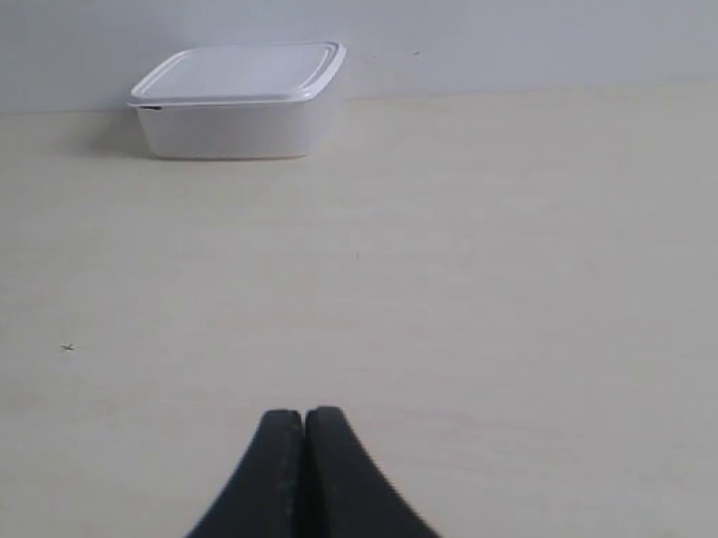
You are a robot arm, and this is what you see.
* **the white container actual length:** 0.193 metres.
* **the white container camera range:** 0.586 metres.
